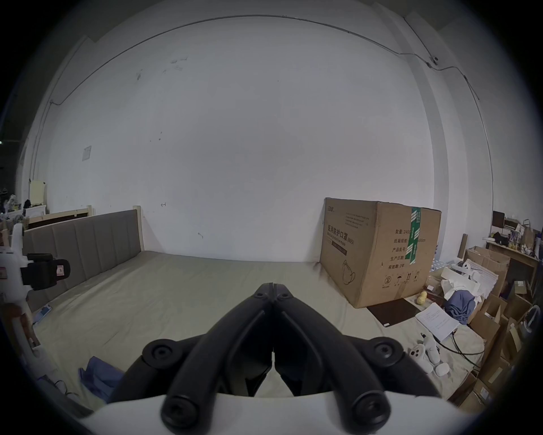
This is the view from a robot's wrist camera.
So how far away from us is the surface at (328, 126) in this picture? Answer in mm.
About 1073 mm.
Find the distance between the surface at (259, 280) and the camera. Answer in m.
About 0.878 m.
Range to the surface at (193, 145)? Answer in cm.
Somewhere near 104.8 cm.
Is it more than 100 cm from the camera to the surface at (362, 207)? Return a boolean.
false
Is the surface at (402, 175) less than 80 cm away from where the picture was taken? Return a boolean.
false
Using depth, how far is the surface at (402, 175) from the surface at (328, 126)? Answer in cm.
approx 84.9 cm
